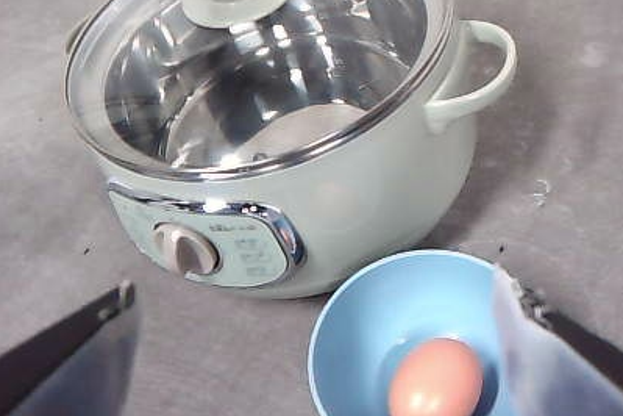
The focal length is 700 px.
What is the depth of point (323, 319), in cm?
37.4
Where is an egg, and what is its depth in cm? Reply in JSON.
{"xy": [434, 387], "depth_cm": 35.4}
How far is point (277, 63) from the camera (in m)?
0.523
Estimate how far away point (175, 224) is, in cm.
37.6
